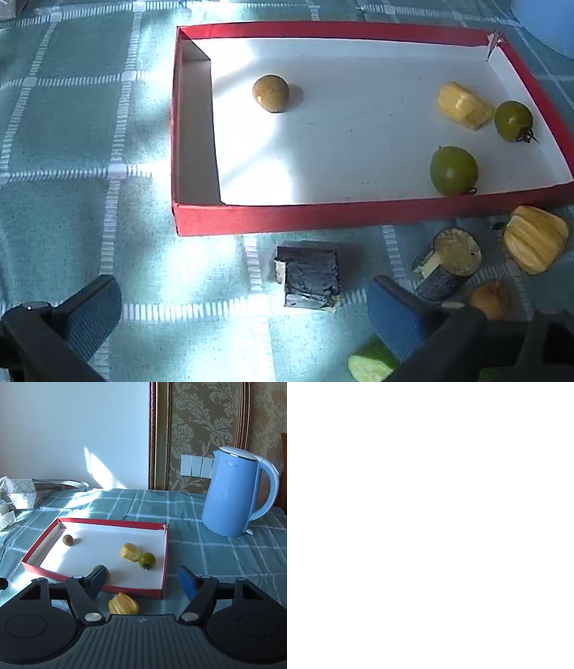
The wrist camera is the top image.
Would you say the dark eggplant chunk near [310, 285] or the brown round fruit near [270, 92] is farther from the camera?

It's the brown round fruit.

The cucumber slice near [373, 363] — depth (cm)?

Somewhere near 20.7 centimetres.

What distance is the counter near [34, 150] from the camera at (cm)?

That's 31.6 centimetres.

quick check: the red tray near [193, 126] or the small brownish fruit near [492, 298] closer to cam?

the small brownish fruit

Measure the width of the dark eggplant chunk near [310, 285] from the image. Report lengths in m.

It measures about 0.034 metres.

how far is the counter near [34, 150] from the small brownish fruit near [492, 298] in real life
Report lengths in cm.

Approximately 32.7 centimetres.

